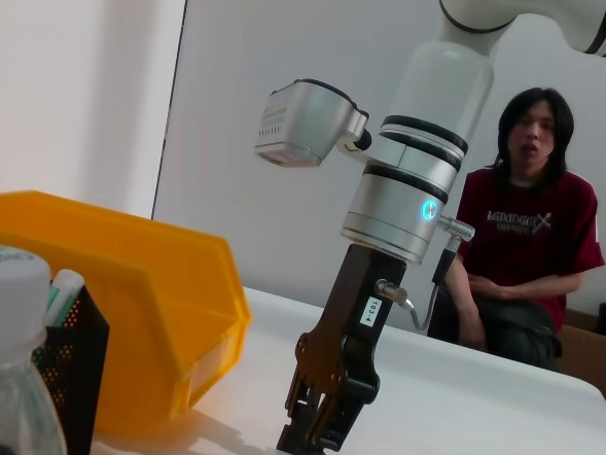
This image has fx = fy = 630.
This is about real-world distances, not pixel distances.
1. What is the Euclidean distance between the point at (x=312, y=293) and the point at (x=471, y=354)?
225 mm
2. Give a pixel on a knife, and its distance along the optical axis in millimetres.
not found
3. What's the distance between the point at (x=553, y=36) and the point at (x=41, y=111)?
2384 mm
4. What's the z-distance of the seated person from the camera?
2120 mm
